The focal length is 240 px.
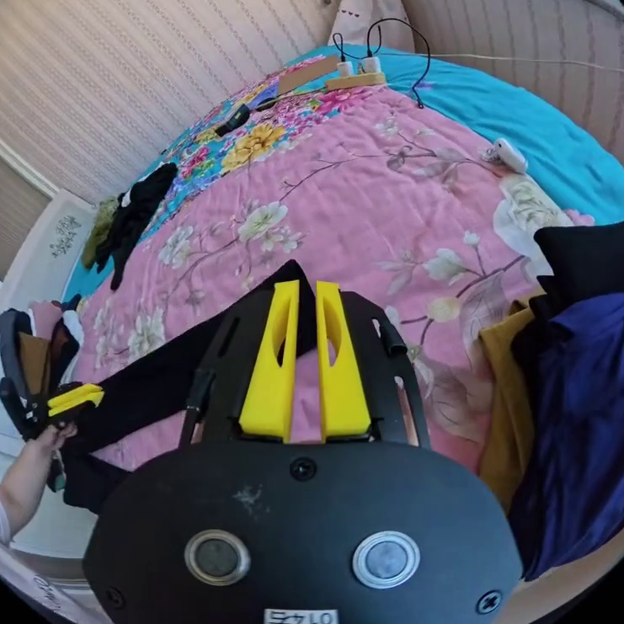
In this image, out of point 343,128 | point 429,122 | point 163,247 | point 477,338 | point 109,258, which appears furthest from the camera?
point 109,258

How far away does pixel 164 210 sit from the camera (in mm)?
676

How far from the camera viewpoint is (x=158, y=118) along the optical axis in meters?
1.019

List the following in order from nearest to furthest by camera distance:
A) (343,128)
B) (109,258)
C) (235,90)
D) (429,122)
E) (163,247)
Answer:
1. (429,122)
2. (343,128)
3. (163,247)
4. (109,258)
5. (235,90)

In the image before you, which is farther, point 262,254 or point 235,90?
point 235,90

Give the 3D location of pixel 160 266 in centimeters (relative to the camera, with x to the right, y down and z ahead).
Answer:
(-37.5, -10.4, 50.2)

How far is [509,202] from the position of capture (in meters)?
0.212

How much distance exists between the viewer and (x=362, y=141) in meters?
0.360

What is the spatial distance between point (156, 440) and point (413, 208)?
0.539m

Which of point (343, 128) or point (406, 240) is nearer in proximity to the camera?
point (406, 240)

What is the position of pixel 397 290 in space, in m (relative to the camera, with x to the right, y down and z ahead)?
(0.096, -0.023, 0.252)

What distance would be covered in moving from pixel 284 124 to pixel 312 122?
4.61 inches

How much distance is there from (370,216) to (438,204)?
0.093 meters

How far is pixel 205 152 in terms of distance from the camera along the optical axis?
0.729 m

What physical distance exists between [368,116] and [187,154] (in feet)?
2.950

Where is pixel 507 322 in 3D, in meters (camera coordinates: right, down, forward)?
(0.174, 0.015, 0.169)

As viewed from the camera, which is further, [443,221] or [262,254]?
[262,254]

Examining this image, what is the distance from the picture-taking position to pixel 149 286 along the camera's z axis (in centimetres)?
50.0

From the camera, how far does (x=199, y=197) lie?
56.3cm

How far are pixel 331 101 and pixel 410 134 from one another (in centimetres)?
35.4

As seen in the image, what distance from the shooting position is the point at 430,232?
25.5cm

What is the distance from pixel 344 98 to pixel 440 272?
0.583 meters

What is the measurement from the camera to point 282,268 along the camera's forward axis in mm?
331
